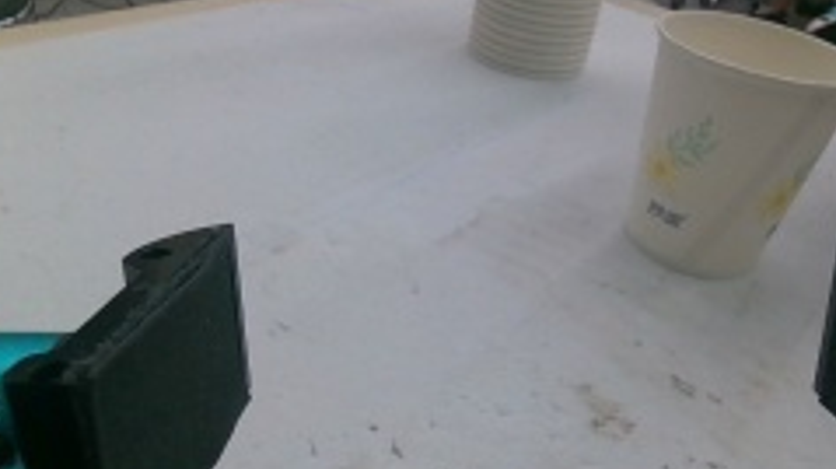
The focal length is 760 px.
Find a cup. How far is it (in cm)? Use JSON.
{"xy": [757, 85], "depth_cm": 23.5}
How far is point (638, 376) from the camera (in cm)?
23.3
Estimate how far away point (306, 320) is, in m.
0.23
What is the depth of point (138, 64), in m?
0.36
